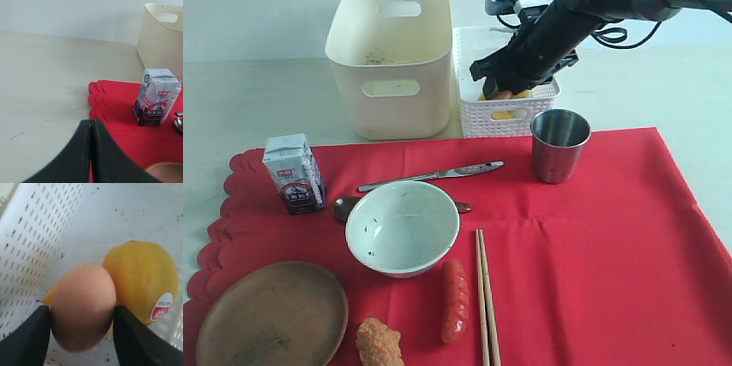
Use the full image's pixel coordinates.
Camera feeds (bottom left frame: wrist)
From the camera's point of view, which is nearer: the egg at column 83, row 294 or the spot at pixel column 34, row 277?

the egg at column 83, row 294

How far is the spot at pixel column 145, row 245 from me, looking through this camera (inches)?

5 inches

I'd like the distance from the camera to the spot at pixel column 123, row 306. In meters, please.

0.12 meters

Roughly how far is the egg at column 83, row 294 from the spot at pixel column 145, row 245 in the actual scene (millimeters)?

64 millimeters

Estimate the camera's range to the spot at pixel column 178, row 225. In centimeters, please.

19 centimeters

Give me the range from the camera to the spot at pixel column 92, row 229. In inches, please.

8 inches

